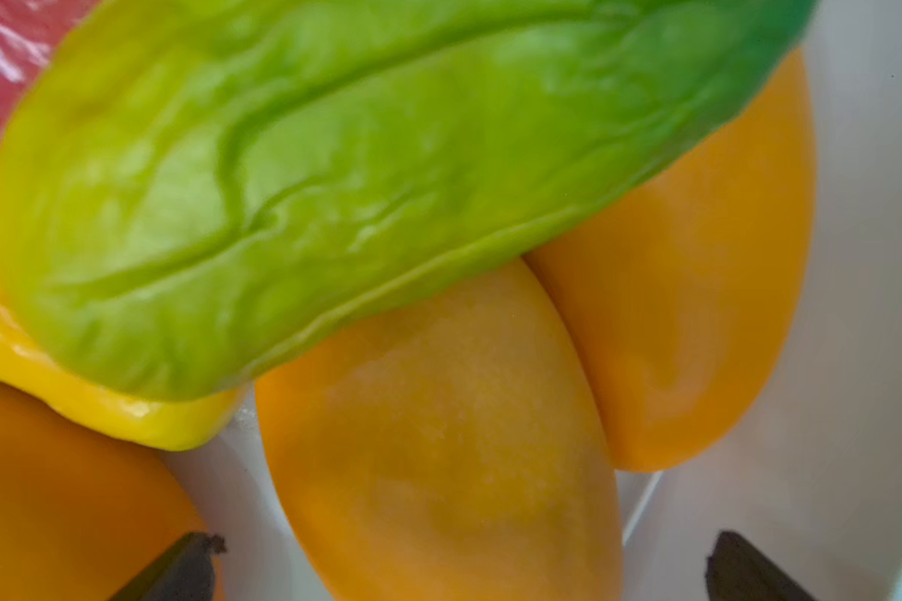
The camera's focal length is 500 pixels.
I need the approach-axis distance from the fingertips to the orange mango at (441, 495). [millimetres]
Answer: 8
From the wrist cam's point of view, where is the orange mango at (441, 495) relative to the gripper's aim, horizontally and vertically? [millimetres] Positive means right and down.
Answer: (-4, -7)
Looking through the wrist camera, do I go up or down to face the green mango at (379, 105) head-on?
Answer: up
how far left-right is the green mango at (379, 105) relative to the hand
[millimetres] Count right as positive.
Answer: -9
